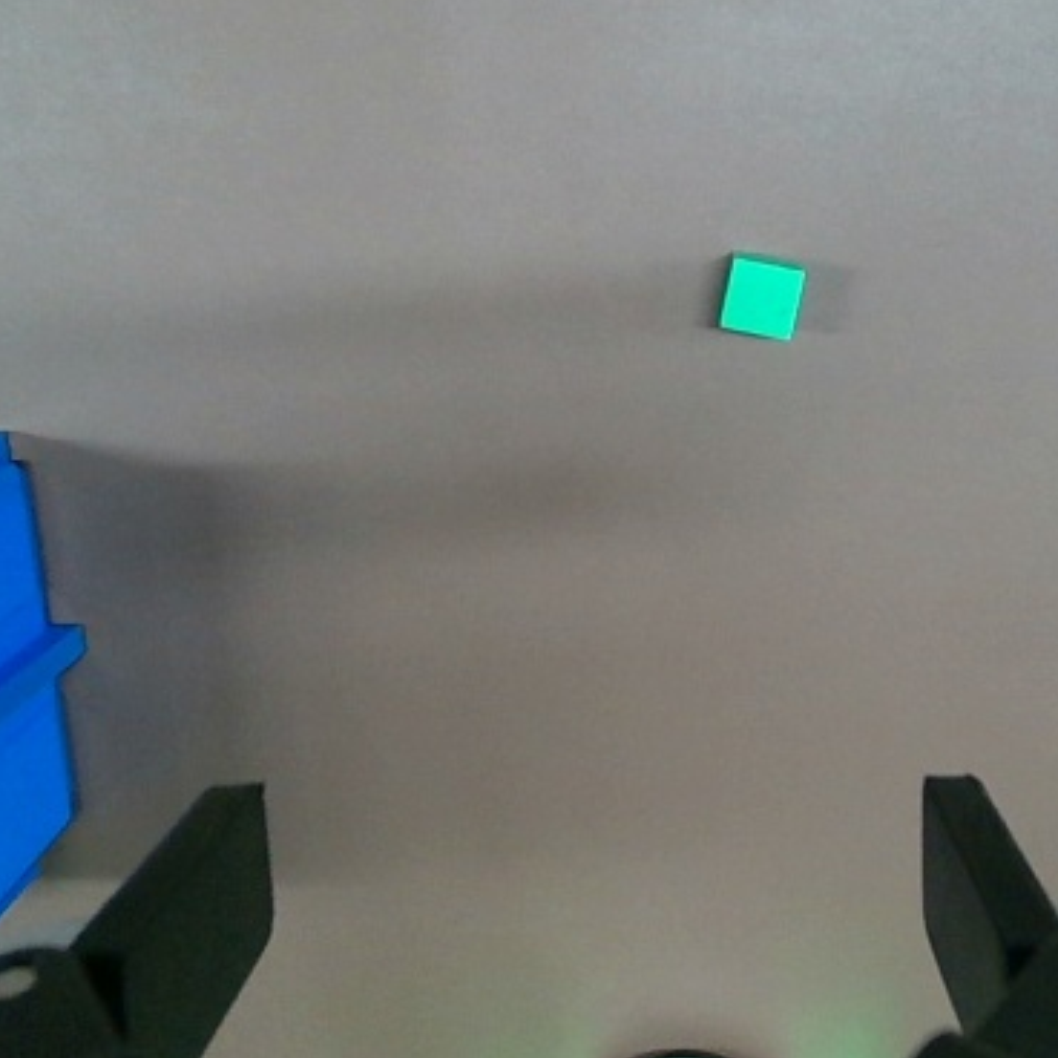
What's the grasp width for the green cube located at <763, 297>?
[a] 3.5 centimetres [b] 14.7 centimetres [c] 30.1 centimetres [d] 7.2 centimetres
[a] 3.5 centimetres
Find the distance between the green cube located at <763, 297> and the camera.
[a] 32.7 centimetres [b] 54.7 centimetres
[b] 54.7 centimetres
